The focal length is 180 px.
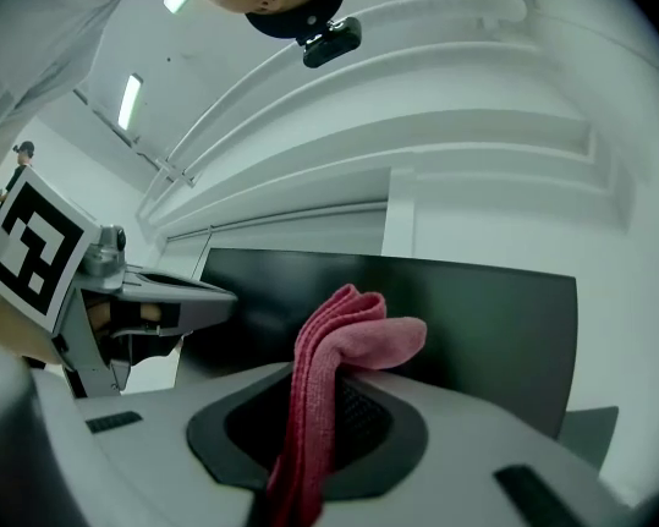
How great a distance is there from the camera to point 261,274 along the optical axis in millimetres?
272

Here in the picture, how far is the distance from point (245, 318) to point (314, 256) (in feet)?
0.47

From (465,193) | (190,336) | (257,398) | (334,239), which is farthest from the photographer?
(334,239)

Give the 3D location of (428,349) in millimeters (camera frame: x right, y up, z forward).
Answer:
(104, -86, 170)

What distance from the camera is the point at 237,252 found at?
1.008 ft

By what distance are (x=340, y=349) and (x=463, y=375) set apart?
15.8 cm

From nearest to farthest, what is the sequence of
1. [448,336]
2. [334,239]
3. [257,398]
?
[257,398] < [448,336] < [334,239]

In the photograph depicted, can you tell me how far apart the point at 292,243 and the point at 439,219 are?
2.451 ft

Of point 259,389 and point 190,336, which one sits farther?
point 190,336

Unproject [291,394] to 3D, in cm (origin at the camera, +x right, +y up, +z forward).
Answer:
(-1.9, -7.1, 8.5)

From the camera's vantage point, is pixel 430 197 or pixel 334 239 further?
pixel 334 239

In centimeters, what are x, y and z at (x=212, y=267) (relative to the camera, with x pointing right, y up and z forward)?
(-23.2, -0.5, 32.3)

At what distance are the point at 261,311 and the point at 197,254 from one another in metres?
1.77

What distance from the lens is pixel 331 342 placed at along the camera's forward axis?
94 mm

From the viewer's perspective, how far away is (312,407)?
8.2cm

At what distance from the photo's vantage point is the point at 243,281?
0.28m

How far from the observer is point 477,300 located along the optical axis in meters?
0.17

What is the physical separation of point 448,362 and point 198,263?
188.9cm

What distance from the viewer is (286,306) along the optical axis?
23.9 centimetres

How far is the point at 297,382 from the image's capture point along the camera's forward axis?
8.6 cm

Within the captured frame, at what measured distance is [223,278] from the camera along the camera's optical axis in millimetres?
301

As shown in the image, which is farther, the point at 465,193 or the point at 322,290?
the point at 465,193

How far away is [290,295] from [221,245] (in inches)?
56.81
